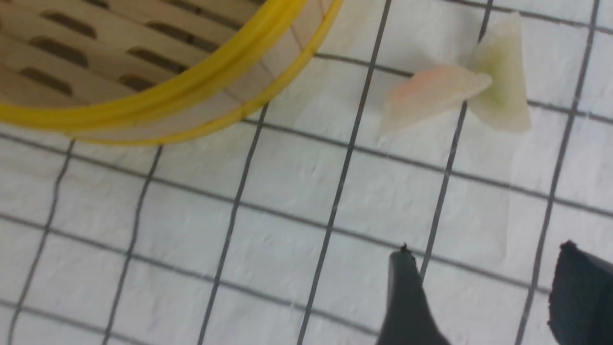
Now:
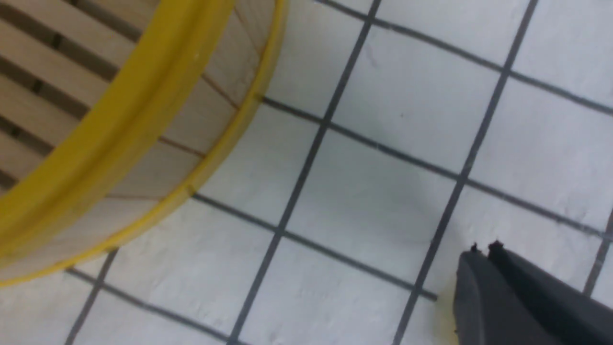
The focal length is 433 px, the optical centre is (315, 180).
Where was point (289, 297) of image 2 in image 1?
[385, 112]
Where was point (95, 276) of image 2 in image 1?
[256, 119]
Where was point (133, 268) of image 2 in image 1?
[280, 110]
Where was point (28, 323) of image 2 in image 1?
[219, 156]
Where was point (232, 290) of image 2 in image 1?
[347, 113]
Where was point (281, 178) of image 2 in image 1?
[368, 36]
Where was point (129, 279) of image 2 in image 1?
[279, 118]
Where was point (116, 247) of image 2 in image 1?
[268, 97]
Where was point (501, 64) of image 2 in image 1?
out of view
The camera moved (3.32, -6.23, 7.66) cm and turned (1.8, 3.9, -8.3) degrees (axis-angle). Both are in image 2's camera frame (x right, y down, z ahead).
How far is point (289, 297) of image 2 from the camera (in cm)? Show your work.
In image 1: (385, 112)
Lens distortion: small
Without the rotation = (385, 112) rotated by (-1.8, -3.9, 8.3) degrees = (363, 135)
Disparity in y = 135 - 297 = -162 px
Pixels from centre = 135 - 180 = -45 px
Depth = (focal length * move down - pixels from centre * move ahead) / disparity = (433 * (-6.23) - (-45) * 7.66) / (-162) = (-2697.59 - (-344.7)) / (-162) = -2352.89 / (-162) = 14.5 cm
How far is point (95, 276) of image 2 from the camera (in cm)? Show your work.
In image 1: (256, 119)
Lens distortion: small
Without the rotation = (256, 119) rotated by (-1.8, -3.9, 8.3) degrees = (235, 122)
Disparity in y = 122 - 276 = -154 px
Pixels from centre = 122 - 180 = -58 px
Depth = (focal length * move down - pixels from centre * move ahead) / disparity = (433 * (-6.23) - (-58) * 7.66) / (-154) = (-2697.59 - (-444.28)) / (-154) = -2253.31 / (-154) = 14.6 cm
